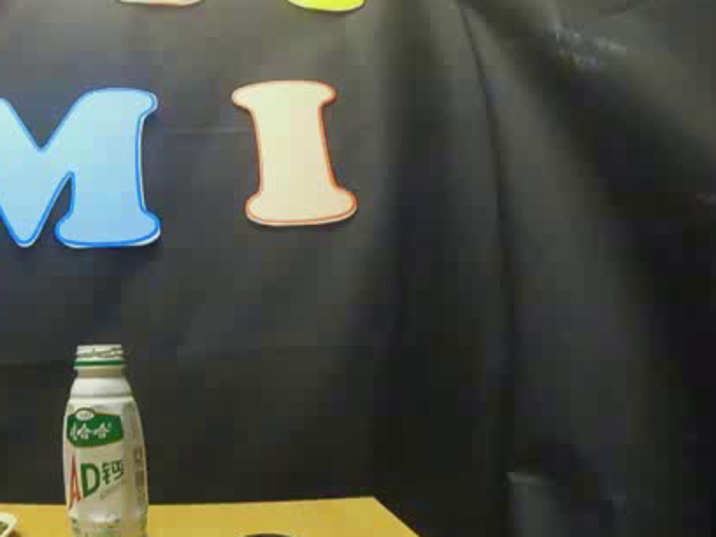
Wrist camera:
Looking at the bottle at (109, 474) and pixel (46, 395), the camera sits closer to the bottle at (109, 474).
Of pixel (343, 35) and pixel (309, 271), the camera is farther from pixel (343, 35).
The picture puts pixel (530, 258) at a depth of 31.5 inches.
